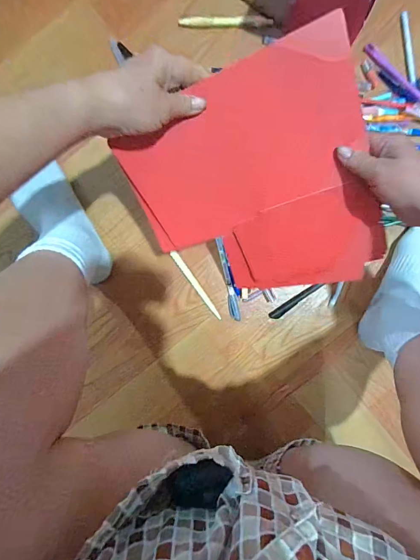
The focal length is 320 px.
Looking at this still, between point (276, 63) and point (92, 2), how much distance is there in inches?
14.30

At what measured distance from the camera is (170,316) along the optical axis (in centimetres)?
52.6

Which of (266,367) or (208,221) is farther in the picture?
(266,367)

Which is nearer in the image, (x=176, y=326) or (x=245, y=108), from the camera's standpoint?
(x=245, y=108)

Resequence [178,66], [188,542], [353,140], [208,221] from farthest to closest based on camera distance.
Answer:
[208,221] > [353,140] > [178,66] > [188,542]

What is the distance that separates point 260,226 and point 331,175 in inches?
4.02

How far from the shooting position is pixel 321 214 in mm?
380

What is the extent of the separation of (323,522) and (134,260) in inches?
16.82

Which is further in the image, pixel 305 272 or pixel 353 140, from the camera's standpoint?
pixel 305 272

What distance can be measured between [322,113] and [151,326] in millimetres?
384

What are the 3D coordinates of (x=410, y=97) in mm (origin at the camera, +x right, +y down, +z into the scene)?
(323, -292, 498)

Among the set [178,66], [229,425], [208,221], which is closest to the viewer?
[178,66]

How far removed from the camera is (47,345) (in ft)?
0.85

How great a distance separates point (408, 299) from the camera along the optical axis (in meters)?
0.43

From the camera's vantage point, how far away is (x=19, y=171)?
238 millimetres

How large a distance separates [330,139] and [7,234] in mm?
498

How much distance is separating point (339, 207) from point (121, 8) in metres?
0.45

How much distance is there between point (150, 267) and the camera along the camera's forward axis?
0.53m

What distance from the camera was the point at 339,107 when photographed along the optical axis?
1.063ft

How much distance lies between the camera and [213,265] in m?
0.52

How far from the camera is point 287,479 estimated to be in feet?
0.75

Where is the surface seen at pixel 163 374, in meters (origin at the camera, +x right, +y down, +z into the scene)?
(-0.075, 0.157, 0.528)

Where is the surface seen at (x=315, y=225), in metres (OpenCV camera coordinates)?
(0.133, -0.067, 0.390)
